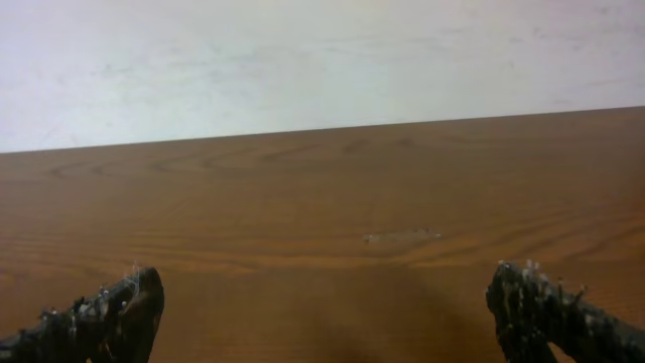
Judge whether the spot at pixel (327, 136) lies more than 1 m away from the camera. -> no
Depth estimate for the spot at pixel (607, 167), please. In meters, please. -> 0.422 m
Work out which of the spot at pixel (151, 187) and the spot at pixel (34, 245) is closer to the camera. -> the spot at pixel (34, 245)
